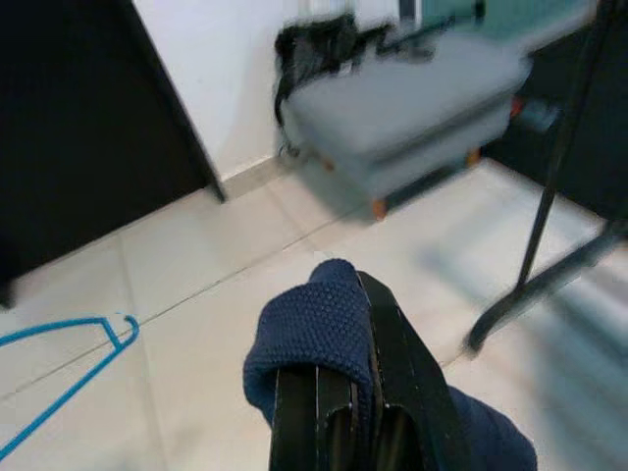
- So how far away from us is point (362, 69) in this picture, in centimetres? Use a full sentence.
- The estimated depth of point (362, 69) from the camera is 107.4cm.
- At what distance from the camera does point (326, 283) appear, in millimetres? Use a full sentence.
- Seen from the camera, point (326, 283) lies at a depth of 79mm.
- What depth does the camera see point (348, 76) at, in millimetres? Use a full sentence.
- Looking through the camera, point (348, 76) is about 1063mm away.
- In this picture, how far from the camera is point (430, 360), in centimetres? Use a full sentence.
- The distance from the camera to point (430, 360) is 7.3cm.
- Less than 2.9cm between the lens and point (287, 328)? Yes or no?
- No.
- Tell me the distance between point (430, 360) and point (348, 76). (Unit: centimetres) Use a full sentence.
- As the crow flies, point (430, 360) to point (348, 76) is 108.6cm.
